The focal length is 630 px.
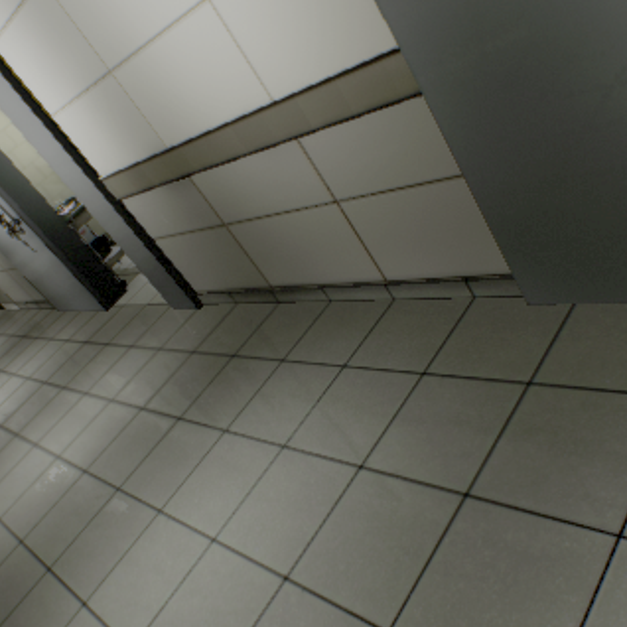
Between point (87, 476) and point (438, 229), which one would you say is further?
point (87, 476)

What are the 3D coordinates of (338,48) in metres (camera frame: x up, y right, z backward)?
(0.97, 0.09, -2.38)

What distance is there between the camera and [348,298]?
3.53 meters

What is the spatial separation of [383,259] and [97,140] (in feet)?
6.74

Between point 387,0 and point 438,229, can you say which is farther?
point 438,229

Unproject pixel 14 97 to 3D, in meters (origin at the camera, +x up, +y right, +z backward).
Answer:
(1.34, -1.88, -4.04)

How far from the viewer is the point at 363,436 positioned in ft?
8.41

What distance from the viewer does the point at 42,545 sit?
335 centimetres

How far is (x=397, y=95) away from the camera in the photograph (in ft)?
7.57

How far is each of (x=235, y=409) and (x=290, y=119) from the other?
149cm

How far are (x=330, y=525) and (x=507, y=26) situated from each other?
1.73 meters

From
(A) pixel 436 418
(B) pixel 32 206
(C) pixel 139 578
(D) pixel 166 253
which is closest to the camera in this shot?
(A) pixel 436 418

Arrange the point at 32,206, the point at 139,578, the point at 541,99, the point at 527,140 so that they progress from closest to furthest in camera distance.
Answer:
1. the point at 541,99
2. the point at 527,140
3. the point at 139,578
4. the point at 32,206

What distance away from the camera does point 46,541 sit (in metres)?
3.36

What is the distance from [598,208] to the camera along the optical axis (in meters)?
2.10

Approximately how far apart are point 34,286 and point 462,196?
590 cm

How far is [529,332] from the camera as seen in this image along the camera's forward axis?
2.50m

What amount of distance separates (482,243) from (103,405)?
115 inches

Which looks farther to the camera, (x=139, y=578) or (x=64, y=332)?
(x=64, y=332)

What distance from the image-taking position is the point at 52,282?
657 cm

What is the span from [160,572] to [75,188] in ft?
9.54

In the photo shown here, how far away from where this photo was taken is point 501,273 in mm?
2698

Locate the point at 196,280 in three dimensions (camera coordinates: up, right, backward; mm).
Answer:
(226, -855, -4612)
